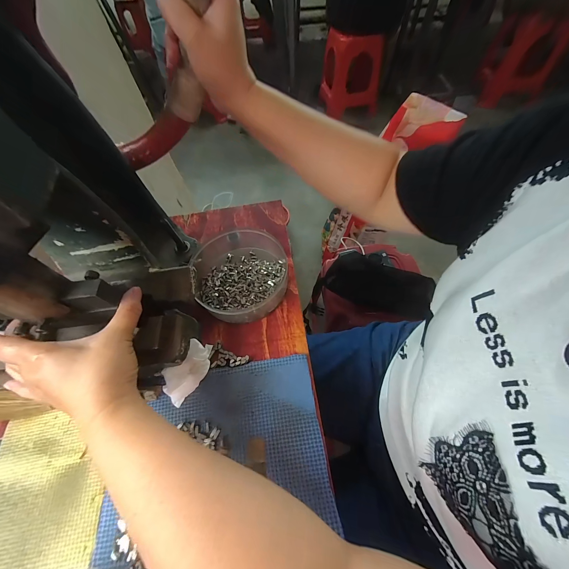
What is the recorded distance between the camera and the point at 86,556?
23.3cm

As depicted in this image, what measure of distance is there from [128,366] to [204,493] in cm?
12.3

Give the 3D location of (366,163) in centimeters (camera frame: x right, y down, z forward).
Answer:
(10.2, -15.0, 30.8)

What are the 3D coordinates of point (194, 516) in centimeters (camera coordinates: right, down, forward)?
(-5.6, 14.4, 15.3)

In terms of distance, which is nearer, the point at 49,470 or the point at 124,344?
the point at 124,344

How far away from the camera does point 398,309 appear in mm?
638

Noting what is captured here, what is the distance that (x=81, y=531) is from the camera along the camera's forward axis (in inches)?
9.56

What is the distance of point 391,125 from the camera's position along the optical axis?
2.668 ft

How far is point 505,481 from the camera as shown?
0.505 feet

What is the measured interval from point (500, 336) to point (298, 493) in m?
0.23

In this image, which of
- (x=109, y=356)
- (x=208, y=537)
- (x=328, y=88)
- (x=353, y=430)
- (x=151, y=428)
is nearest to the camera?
(x=208, y=537)

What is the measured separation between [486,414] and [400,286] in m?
0.46

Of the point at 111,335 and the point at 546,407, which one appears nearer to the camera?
the point at 546,407

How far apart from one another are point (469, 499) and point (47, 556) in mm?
375

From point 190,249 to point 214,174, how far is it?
60.23 inches

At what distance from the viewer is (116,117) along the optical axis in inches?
22.56

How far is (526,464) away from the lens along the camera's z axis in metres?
0.15

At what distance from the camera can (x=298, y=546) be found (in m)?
0.15

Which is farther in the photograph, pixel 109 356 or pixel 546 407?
pixel 109 356

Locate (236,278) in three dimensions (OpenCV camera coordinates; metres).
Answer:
(-0.074, -0.008, 0.375)

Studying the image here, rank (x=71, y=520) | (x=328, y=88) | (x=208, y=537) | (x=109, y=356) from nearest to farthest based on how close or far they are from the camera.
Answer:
(x=208, y=537) → (x=109, y=356) → (x=71, y=520) → (x=328, y=88)

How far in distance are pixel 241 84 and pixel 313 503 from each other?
42.8cm

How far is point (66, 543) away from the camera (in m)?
0.24
